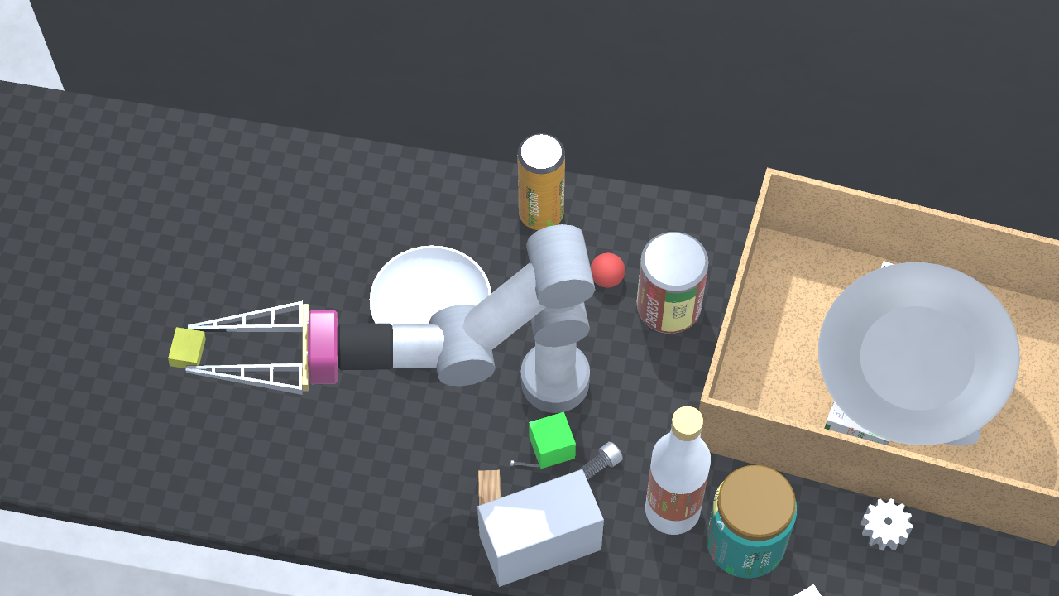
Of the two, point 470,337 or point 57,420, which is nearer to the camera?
point 470,337

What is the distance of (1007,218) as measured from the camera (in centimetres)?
272.7

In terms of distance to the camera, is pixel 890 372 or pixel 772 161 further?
pixel 772 161

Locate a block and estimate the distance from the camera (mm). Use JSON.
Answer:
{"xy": [552, 439], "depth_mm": 2038}

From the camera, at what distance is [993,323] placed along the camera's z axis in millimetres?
2030

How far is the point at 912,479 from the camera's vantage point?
6.502 ft

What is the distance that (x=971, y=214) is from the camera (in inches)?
107.70

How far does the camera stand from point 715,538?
196.3 centimetres

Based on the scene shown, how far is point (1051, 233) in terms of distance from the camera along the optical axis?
2739 millimetres

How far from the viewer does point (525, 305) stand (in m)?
1.872

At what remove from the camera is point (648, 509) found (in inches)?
79.43

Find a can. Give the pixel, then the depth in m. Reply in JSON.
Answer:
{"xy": [541, 181], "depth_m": 2.106}

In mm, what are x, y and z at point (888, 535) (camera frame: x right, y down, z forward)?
(381, 252, 2005)

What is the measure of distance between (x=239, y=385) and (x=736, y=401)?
21.90 inches

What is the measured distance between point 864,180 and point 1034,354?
25.02 inches

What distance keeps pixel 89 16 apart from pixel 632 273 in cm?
100.2

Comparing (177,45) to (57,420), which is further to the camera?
(177,45)

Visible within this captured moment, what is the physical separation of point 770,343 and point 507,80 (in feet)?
2.320

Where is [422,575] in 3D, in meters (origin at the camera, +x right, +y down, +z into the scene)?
(-0.114, 0.295, 2.008)
